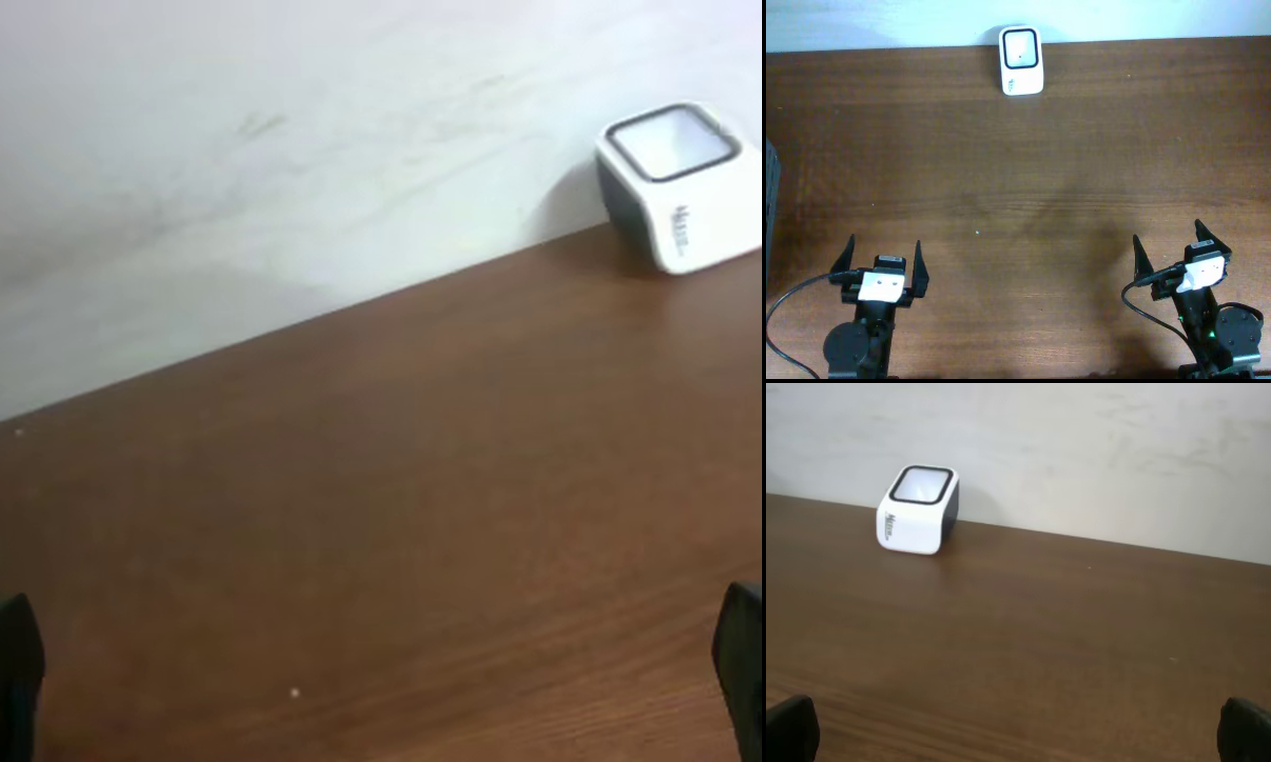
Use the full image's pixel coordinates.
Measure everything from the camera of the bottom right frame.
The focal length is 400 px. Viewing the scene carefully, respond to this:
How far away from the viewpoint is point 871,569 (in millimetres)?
495

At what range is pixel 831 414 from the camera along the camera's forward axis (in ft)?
2.019

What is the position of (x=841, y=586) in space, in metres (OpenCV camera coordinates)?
(-0.204, 0.017, 0.454)

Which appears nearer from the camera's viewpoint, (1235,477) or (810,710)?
(810,710)

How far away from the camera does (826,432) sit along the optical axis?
63.1 centimetres

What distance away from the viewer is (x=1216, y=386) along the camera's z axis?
50.3cm

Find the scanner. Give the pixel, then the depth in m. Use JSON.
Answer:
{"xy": [917, 509], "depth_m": 0.518}

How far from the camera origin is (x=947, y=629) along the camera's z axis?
0.400m

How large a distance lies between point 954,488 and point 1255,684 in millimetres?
425

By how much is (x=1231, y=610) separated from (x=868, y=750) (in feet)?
1.369

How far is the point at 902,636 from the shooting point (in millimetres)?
387

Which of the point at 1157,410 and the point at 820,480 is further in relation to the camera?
the point at 820,480

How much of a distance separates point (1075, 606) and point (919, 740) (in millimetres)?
234

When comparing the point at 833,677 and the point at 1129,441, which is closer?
the point at 833,677

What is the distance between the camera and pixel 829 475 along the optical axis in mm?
666

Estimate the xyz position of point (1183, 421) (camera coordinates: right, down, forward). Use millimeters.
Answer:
(219, -201, 529)

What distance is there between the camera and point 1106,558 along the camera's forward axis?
56.8 cm

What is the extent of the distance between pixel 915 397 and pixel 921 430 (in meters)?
0.047
